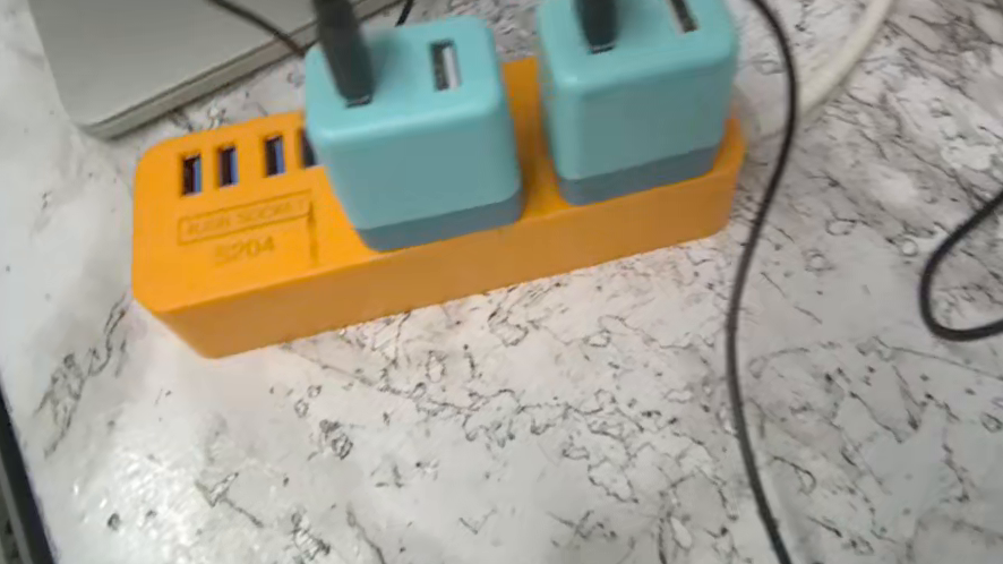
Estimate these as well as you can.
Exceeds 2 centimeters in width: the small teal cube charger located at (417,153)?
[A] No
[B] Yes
[B]
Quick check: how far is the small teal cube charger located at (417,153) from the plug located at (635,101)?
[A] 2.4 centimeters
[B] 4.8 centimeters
[B]
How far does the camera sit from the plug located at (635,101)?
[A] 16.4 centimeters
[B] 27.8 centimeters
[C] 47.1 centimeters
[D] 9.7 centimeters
[A]
